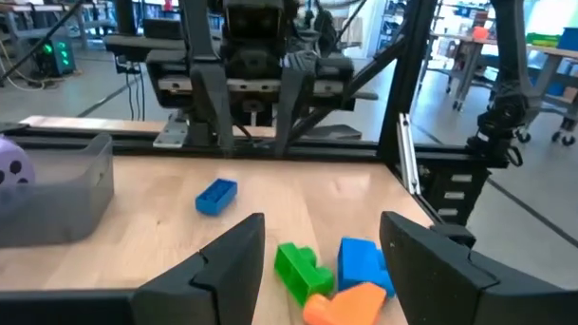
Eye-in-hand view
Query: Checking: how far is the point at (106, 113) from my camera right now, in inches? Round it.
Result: About 119in
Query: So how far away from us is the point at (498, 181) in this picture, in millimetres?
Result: About 2389mm
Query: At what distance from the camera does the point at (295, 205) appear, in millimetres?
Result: About 454mm
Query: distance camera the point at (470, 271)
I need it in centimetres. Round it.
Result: About 6cm
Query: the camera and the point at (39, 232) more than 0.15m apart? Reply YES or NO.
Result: YES
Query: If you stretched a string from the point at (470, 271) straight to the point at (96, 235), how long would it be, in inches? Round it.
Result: About 16in
